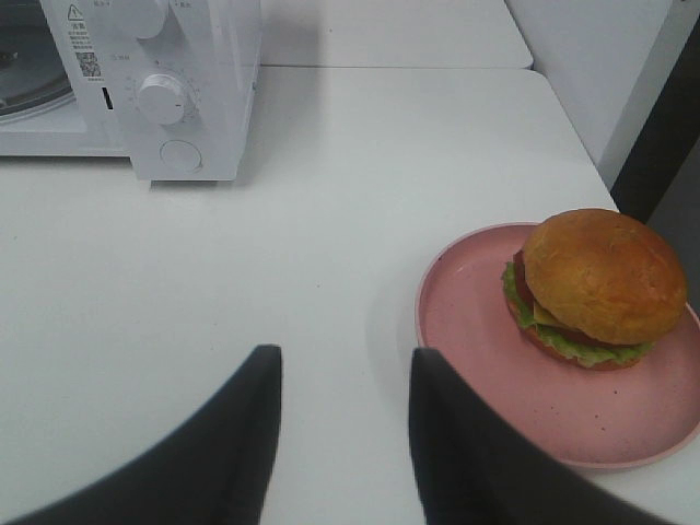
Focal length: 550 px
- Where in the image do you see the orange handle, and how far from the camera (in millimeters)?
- I can't tell, because I don't see any orange handle.
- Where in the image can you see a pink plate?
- <481, 328>
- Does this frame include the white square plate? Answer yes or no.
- No.
